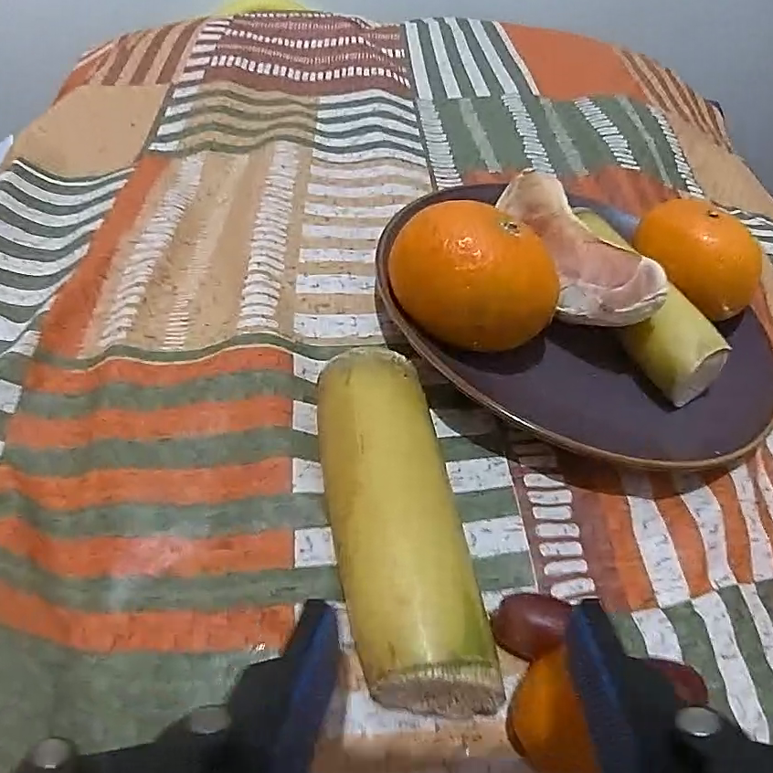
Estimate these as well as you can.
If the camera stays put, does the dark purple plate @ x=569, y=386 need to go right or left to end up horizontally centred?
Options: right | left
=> left
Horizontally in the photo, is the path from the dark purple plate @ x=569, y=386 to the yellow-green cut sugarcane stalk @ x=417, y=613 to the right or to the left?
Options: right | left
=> left
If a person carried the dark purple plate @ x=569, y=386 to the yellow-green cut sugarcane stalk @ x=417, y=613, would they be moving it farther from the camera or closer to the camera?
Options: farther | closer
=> closer
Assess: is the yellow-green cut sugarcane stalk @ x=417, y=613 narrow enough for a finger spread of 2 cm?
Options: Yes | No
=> No
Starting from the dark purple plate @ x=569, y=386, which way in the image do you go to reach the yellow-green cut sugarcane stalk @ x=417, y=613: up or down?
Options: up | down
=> down
